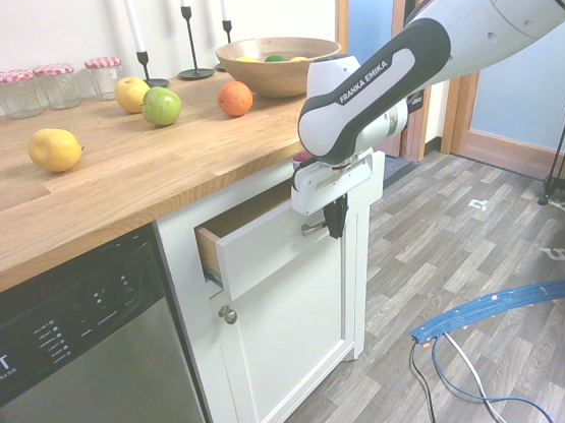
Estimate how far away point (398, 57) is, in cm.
44.9
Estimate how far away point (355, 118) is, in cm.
50.6
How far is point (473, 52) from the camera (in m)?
0.428
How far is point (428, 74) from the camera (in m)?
0.439
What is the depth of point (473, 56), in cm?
43.1
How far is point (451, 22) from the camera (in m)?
0.421
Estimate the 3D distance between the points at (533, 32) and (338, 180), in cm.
40.3
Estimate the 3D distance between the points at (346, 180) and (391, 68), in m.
0.322
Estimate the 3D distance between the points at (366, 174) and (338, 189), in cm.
8.4
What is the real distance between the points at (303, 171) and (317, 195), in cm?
5.3
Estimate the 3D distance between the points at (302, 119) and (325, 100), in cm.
4.9
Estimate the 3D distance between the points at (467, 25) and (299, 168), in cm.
34.7
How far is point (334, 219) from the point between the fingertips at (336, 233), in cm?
5.0
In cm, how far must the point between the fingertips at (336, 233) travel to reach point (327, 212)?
6.1
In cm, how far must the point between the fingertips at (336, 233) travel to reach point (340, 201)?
7.7
